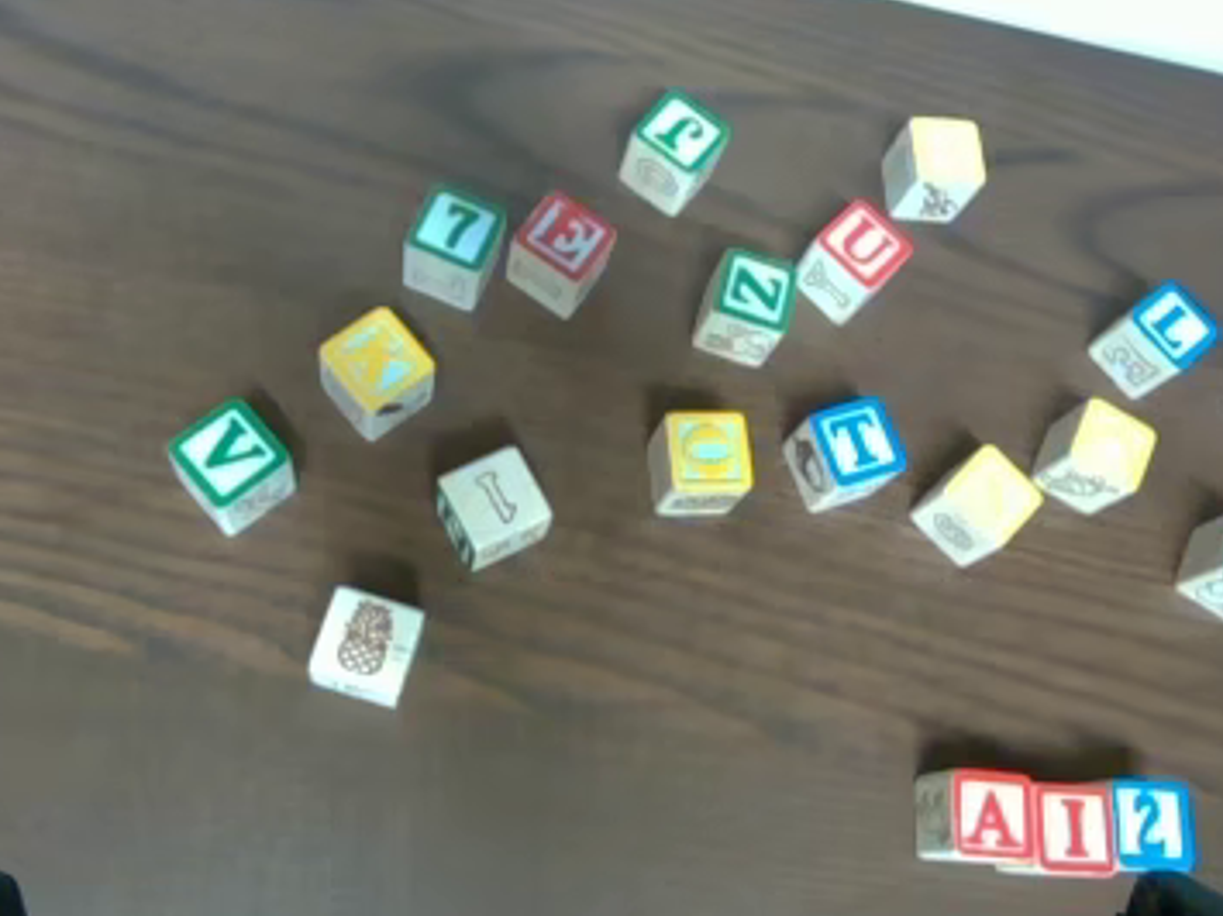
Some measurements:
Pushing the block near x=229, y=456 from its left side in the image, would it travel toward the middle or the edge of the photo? The middle.
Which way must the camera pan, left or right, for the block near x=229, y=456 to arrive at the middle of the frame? Left.
